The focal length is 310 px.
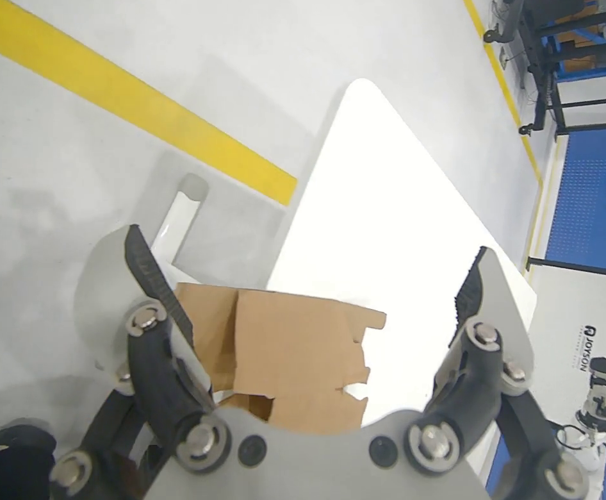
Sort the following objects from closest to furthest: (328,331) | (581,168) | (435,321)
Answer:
1. (328,331)
2. (435,321)
3. (581,168)

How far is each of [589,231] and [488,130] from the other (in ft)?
6.217

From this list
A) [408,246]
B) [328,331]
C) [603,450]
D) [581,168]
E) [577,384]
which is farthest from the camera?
[581,168]

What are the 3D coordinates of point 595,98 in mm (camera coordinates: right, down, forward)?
(2738, -1414, 2494)

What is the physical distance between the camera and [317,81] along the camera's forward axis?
987mm

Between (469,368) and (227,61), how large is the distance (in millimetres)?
927

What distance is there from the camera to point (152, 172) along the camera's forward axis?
73.9 centimetres

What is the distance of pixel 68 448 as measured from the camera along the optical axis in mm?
716

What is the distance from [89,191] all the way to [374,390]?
68.9cm

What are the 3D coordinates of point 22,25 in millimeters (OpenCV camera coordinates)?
(-536, -423, 540)

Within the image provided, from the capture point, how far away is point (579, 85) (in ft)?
8.338

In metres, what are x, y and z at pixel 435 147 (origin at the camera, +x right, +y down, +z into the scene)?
(0.691, -0.531, 1.527)

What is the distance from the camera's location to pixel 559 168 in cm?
311.6

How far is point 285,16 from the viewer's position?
0.868 meters

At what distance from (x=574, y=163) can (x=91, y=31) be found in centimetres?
420.8

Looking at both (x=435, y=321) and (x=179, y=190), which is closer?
(x=435, y=321)

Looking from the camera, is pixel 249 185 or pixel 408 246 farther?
pixel 249 185

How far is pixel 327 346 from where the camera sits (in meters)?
0.279

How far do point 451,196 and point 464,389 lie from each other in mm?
395

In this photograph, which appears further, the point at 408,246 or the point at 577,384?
the point at 577,384

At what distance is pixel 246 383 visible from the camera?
0.213 m

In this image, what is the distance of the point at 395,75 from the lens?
48.30 inches

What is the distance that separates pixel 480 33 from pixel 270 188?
5.760 ft
